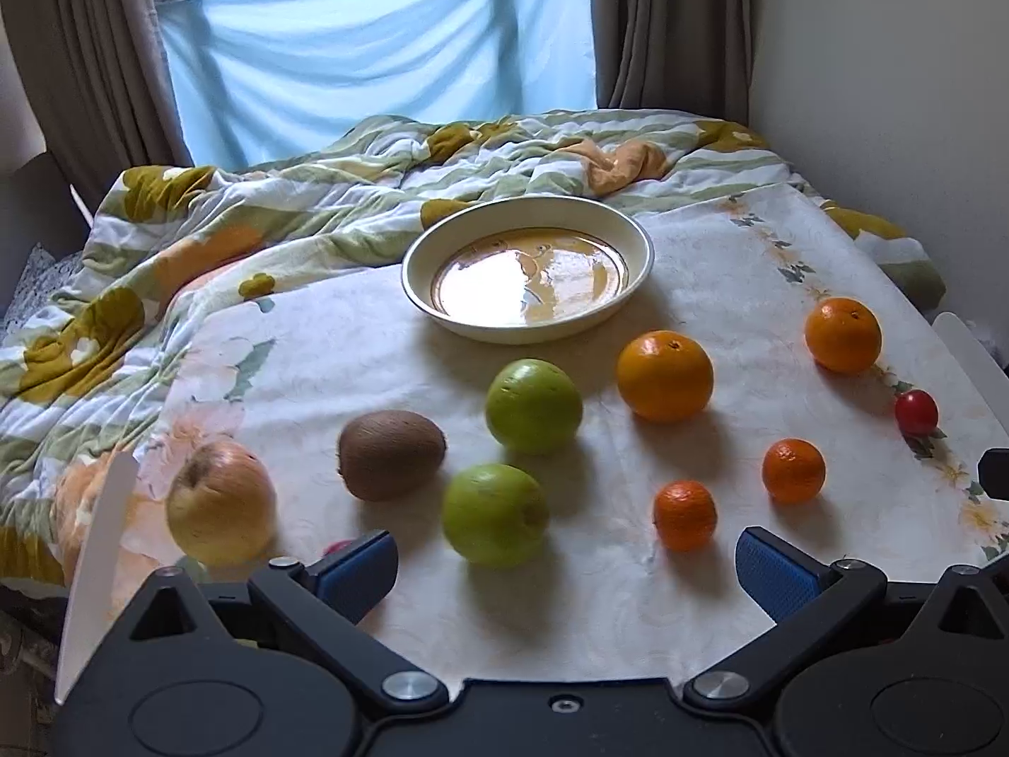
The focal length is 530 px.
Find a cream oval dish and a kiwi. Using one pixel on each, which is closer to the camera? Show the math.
Cream oval dish: at (528, 269), depth ≈ 42.4 cm
Kiwi: at (387, 451), depth ≈ 26.8 cm
Depths: 26.8 < 42.4
Closer: kiwi
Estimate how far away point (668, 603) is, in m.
0.241
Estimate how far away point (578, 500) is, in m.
0.284
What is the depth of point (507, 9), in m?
1.182
